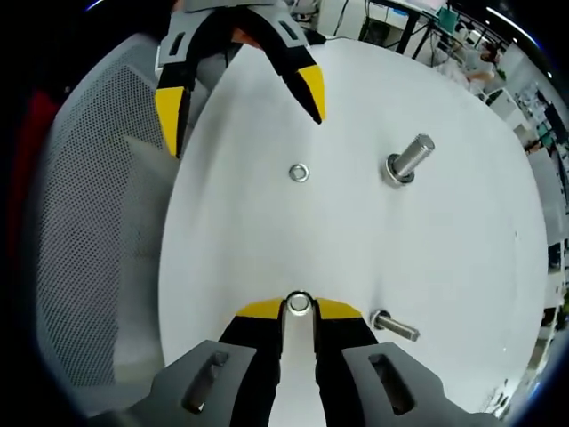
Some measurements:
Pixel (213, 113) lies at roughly 20.1 centimeters from the camera.
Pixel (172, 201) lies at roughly 16.8 centimeters from the camera.
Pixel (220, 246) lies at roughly 15.7 centimeters from the camera.
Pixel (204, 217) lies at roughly 16.4 centimeters from the camera.
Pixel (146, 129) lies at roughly 18.8 centimeters from the camera.
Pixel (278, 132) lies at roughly 19.1 centimeters from the camera.
